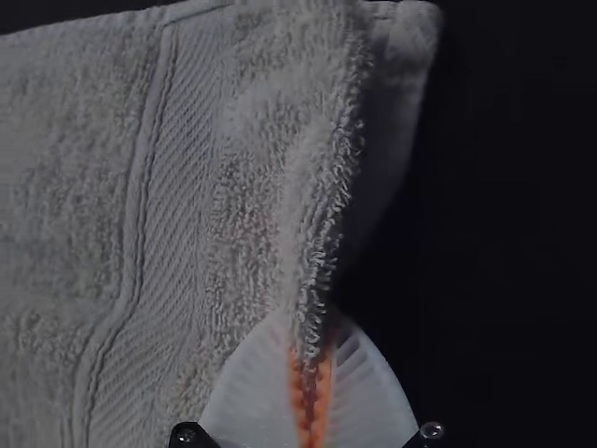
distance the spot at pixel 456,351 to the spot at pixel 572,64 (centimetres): 9.5
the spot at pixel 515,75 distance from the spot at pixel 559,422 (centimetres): 10.0
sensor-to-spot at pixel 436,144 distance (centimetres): 13.4
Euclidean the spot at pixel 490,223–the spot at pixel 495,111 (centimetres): 3.4
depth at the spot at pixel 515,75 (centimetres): 13.5
